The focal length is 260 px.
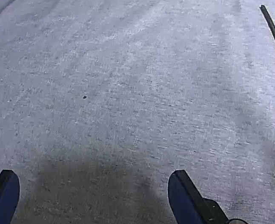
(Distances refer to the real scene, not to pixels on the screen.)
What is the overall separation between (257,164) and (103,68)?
0.159 metres

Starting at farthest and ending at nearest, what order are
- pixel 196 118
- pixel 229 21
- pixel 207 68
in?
1. pixel 229 21
2. pixel 207 68
3. pixel 196 118

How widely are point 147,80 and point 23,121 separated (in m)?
0.114

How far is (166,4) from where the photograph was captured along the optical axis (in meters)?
0.330

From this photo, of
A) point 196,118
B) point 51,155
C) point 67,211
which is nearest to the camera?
point 67,211

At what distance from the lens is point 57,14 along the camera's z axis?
1.023ft

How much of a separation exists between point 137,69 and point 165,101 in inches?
1.83

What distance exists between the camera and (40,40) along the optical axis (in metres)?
0.272

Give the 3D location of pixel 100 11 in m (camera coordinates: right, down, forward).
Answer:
(-0.044, -0.128, 0.315)

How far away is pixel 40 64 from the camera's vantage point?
24.5 cm

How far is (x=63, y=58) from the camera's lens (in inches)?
9.89

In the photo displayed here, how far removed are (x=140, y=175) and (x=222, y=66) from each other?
0.472 feet

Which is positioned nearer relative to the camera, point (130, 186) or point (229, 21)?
point (130, 186)

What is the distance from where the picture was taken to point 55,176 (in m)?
0.169

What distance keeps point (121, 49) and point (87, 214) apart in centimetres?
16.9

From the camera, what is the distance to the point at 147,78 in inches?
9.22

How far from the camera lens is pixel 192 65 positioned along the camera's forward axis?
0.250 m

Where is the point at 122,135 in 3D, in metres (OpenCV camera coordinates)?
(-0.011, 0.017, 0.194)

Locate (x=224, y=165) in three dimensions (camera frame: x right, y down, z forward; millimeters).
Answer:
(64, 38, 180)

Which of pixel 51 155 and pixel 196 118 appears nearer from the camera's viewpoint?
pixel 51 155

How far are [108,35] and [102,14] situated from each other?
49 mm

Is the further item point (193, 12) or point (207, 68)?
point (193, 12)

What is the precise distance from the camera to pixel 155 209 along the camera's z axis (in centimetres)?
15.8
